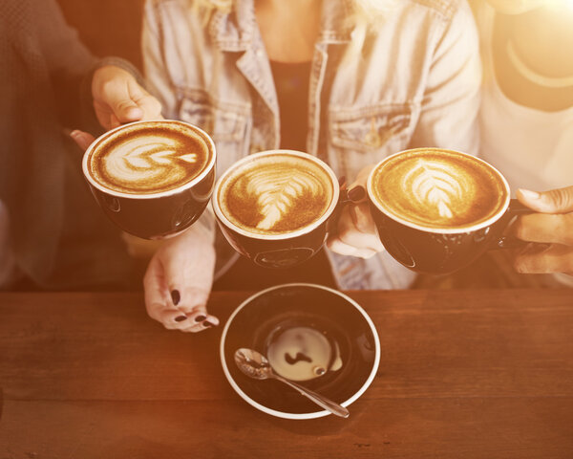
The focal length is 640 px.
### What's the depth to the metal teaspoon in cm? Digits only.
56.4

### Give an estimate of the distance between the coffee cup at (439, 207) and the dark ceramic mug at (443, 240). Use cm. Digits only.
3.5

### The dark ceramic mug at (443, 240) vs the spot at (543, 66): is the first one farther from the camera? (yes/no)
no

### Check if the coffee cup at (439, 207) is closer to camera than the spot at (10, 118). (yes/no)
yes

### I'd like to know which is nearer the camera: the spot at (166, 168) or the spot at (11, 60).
spot at (166, 168)

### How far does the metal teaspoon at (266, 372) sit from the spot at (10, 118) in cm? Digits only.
48.5

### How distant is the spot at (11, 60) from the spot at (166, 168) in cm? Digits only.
34.9

